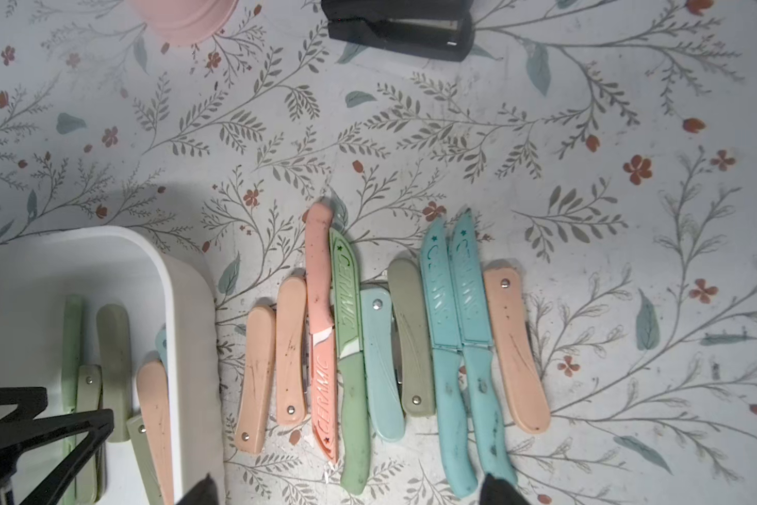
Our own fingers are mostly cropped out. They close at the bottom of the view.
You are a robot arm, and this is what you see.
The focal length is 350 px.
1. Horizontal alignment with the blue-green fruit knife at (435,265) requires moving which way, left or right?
Right
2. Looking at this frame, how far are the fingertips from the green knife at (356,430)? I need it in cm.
Approx. 14.4 centimeters
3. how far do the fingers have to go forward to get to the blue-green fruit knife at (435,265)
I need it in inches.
Approx. 6.2 inches
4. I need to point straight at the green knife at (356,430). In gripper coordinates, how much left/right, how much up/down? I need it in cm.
Left: 0.1 centimeters; down: 9.0 centimeters
